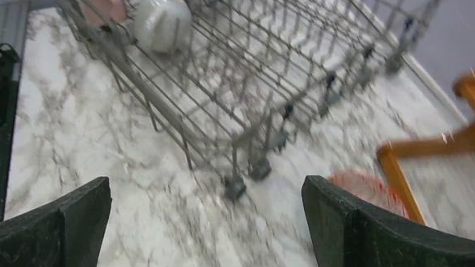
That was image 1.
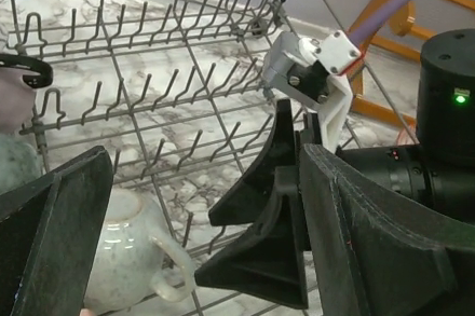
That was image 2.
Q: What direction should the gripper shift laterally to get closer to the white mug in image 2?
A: left
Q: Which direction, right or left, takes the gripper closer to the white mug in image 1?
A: left
